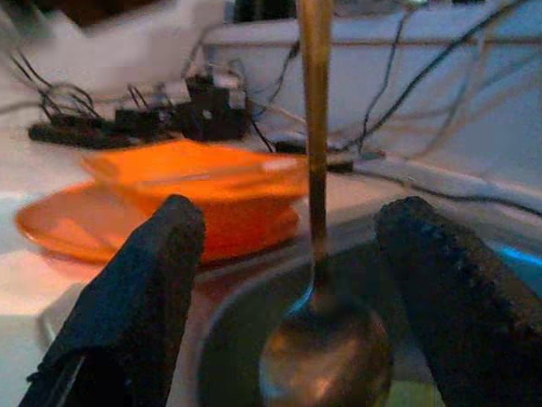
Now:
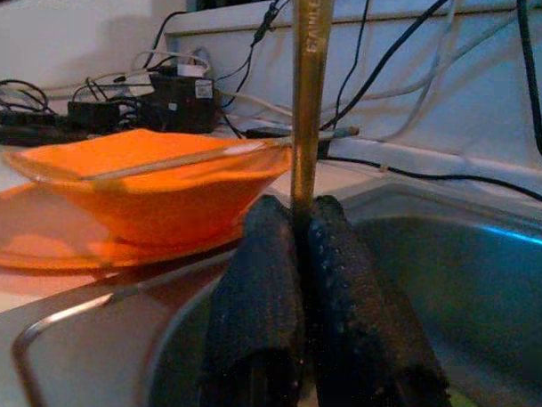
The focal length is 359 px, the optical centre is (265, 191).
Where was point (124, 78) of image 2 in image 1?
[163, 87]
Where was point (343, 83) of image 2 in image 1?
[372, 102]
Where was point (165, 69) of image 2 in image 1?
[201, 80]
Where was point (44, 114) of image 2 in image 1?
[91, 118]
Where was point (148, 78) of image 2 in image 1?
[185, 88]
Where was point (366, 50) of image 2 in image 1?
[396, 72]
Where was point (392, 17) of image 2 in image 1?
[424, 42]
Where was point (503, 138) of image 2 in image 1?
[526, 164]
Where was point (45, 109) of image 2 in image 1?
[91, 113]
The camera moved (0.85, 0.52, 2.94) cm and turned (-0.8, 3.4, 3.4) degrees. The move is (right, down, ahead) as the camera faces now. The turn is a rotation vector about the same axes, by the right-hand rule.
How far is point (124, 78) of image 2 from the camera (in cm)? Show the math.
Same point in image 1: (163, 87)
Lens distortion: small
Without the rotation = (163, 87) rotated by (0.8, -3.4, -3.4) degrees = (133, 86)
Disparity in x = 133 - 124 = 9 px, too small to triangulate
Depth ≈ 70.3 cm
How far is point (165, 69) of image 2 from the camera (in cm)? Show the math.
Same point in image 1: (201, 80)
Lens distortion: small
Without the rotation = (201, 80) rotated by (0.8, -3.4, -3.4) degrees = (172, 78)
Disparity in y = 78 - 69 = 9 px, too small to triangulate
Depth ≈ 69.9 cm
